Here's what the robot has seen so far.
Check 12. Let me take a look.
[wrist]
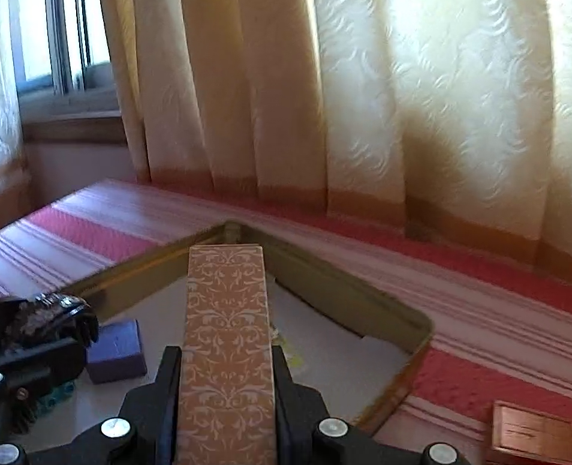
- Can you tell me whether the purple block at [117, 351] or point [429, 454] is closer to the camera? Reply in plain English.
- Point [429, 454] is nearer.
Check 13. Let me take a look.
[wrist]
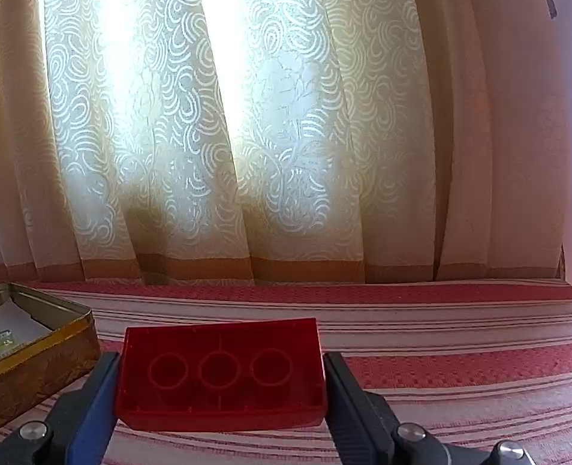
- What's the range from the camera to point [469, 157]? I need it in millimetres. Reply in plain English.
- Point [469, 157] sits about 437 millimetres away.
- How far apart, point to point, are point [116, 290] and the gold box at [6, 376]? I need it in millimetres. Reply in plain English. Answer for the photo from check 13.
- About 288 millimetres apart.
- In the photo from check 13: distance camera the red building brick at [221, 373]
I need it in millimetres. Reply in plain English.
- It's roughly 101 millimetres from the lens.
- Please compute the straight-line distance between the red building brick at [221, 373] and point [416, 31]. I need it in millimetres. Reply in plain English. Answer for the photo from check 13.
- 458 millimetres or so.
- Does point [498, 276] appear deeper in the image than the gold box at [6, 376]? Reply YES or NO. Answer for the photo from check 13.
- YES.
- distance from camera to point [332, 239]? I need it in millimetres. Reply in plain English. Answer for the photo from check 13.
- I'd estimate 478 millimetres.
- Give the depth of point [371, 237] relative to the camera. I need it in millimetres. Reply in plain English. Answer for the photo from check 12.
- The depth is 404 millimetres.
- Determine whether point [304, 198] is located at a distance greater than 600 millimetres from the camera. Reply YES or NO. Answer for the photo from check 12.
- NO.
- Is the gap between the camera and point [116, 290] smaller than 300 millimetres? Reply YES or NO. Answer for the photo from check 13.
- NO.
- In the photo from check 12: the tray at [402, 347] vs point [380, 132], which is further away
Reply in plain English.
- Probably point [380, 132].
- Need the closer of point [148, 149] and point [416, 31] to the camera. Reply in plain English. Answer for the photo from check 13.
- That's point [416, 31].
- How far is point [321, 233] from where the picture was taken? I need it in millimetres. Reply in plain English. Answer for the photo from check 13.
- It's about 476 millimetres away.
